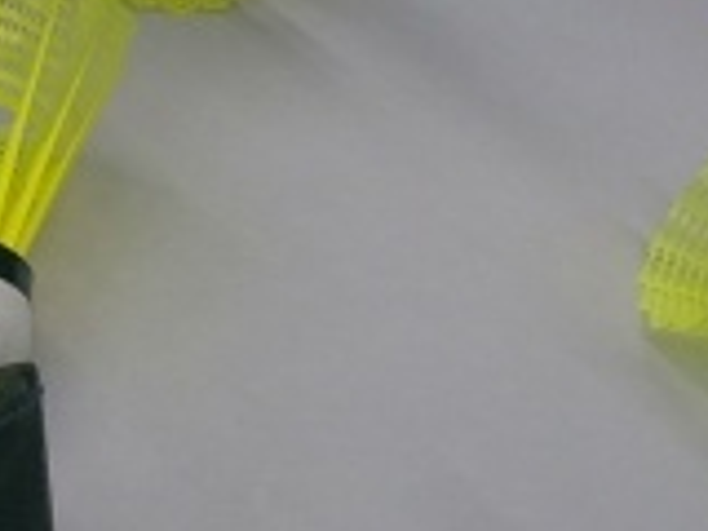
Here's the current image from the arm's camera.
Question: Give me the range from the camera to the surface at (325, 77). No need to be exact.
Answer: The camera is 27 cm from the surface at (325, 77).

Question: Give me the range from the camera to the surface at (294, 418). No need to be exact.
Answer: The camera is 17 cm from the surface at (294, 418).

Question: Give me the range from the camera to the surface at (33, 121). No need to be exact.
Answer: The camera is 16 cm from the surface at (33, 121).

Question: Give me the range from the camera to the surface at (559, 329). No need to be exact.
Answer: The camera is 22 cm from the surface at (559, 329).

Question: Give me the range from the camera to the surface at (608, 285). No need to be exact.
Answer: The camera is 24 cm from the surface at (608, 285).

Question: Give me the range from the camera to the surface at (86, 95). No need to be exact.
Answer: The camera is 17 cm from the surface at (86, 95).

